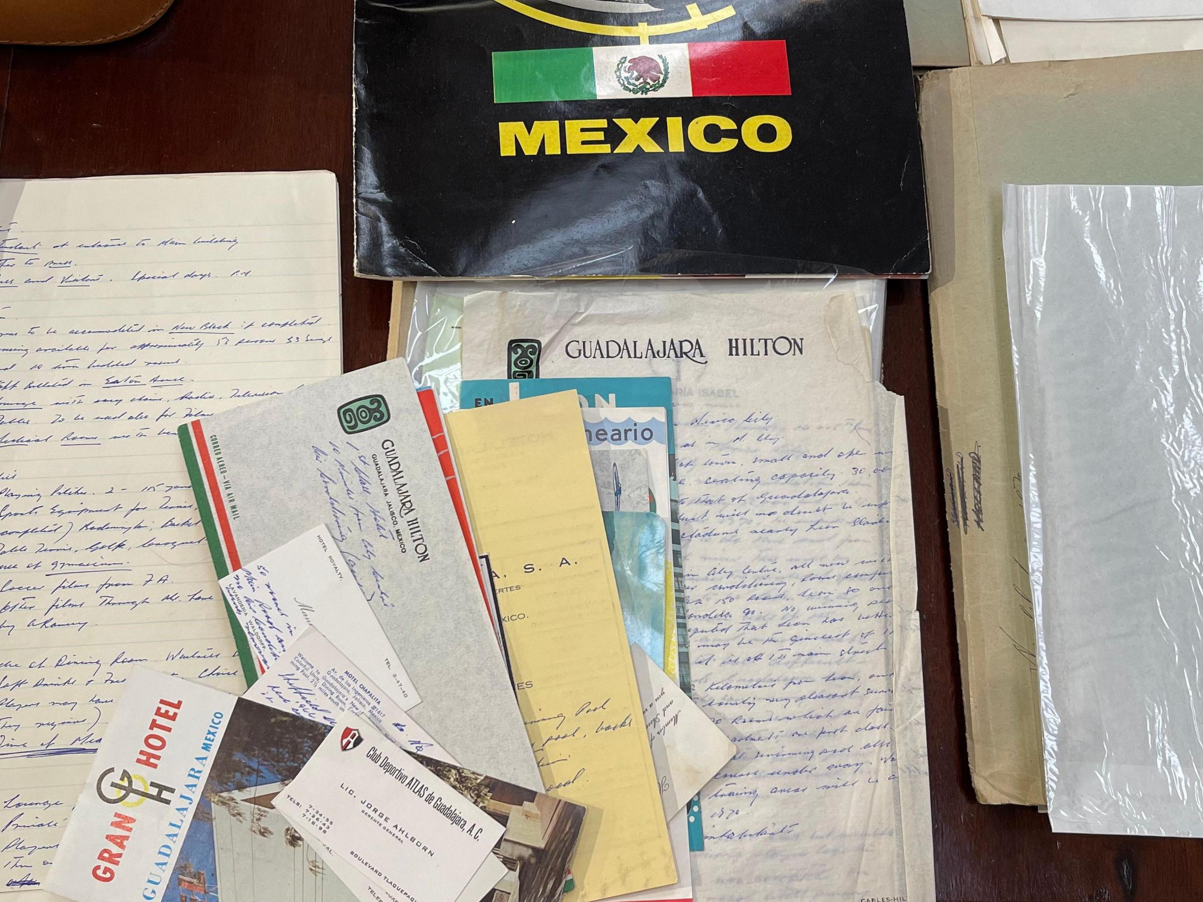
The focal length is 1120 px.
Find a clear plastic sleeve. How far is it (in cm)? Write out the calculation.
Location: (450, 301)
Opposite edges: (410, 331), (886, 284)
Size in the image = sqrt((886 - 410)^2 + (331 - 284)^2) = 478 px
Real size: about 23.2 cm
Depth = focal length * real size / size in the image = 1120 * 23.2 / 478 = 54.4 cm
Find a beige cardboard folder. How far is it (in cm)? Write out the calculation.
Location: (969, 317)
Opposite edges: (976, 791), (1089, 64)
Size in the image = sqrt((1089 - 976)^2 + (791 - 64)^2) = 736 px
Real size: about 35.5 cm
Depth = focal length * real size / size in the image = 1120 * 35.5 / 736 = 54.0 cm
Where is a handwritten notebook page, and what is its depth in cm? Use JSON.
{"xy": [65, 497], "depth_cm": 52.5}
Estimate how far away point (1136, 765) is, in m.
0.483
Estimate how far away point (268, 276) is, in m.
0.550
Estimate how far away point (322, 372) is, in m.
0.538
